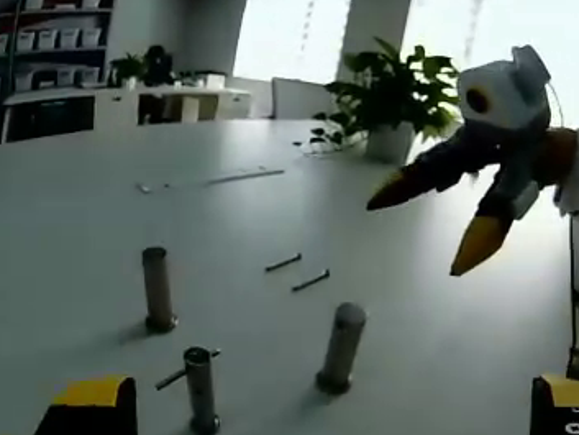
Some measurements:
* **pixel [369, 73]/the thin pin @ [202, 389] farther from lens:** pixel [369, 73]
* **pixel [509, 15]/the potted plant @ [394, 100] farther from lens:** pixel [509, 15]
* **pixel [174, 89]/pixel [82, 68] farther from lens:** pixel [82, 68]
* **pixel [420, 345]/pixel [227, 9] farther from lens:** pixel [227, 9]
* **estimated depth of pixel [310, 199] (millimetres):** 571
